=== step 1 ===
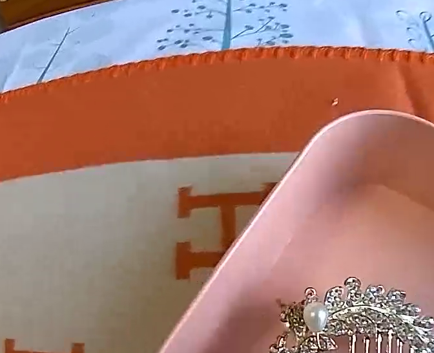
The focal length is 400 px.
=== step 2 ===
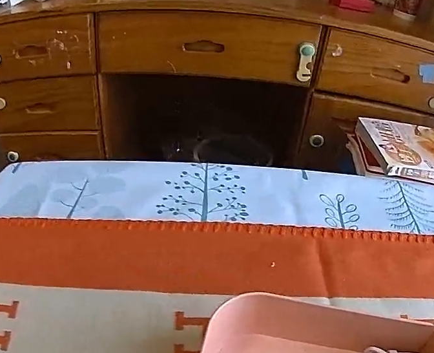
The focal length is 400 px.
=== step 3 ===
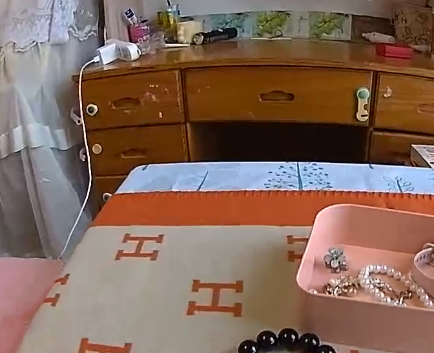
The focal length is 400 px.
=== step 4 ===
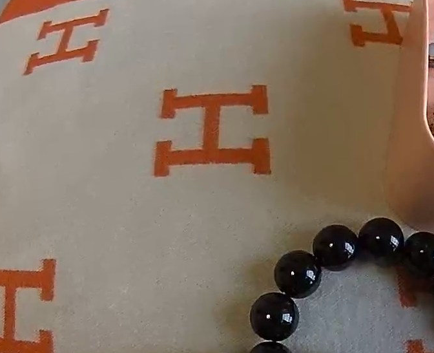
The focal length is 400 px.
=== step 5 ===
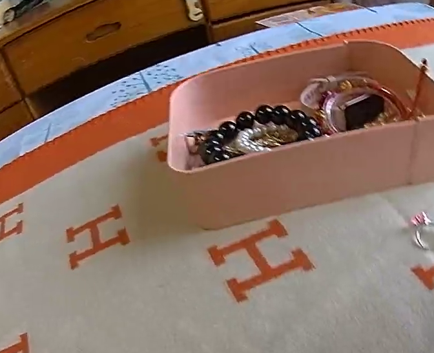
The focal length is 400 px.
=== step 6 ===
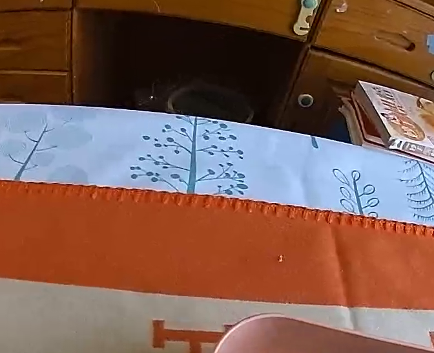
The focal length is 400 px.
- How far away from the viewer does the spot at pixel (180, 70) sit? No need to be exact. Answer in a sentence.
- It's about 1125 mm away.
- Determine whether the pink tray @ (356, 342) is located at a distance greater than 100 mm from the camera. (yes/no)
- Yes
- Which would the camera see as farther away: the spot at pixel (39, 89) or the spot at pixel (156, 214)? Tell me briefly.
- The spot at pixel (39, 89), I'd say.
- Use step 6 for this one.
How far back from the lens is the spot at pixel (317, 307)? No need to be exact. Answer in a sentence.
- Its depth is about 220 mm.
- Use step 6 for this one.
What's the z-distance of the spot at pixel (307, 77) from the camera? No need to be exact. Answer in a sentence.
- That's 839 mm.
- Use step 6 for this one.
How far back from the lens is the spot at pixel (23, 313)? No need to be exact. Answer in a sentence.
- That's 193 mm.
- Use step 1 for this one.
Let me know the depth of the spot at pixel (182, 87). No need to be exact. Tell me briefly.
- Approximately 218 mm.
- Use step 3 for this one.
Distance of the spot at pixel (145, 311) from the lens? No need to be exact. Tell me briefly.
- Roughly 320 mm from the viewpoint.
